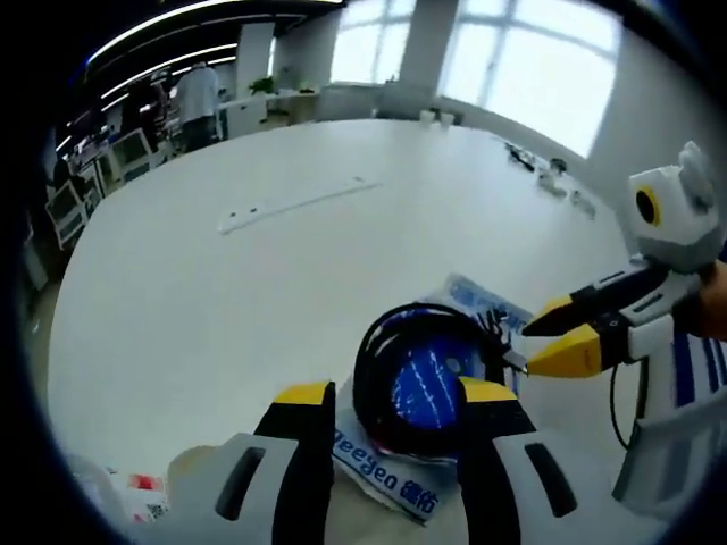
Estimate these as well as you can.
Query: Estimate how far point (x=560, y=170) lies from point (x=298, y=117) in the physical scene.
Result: Roughly 317.1 centimetres.
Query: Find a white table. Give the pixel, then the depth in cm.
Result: (x=227, y=305), 19.8 centimetres
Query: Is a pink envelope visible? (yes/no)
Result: No.
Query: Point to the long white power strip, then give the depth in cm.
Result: (x=298, y=203), 33.5 centimetres
